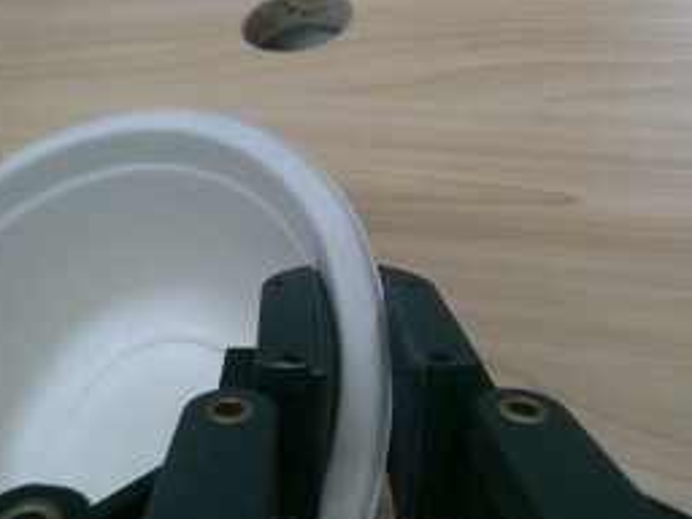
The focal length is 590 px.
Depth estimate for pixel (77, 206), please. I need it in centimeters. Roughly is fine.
That's 16 cm.
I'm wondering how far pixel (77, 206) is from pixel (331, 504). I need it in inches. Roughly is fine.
Roughly 5 in in a straight line.
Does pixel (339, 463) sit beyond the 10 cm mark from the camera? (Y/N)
N
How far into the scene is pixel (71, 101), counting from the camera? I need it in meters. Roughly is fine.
Looks like 0.24 m.
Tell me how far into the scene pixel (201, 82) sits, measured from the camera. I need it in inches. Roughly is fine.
9 in from the camera.
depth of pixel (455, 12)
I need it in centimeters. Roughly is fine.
It's about 25 cm away.
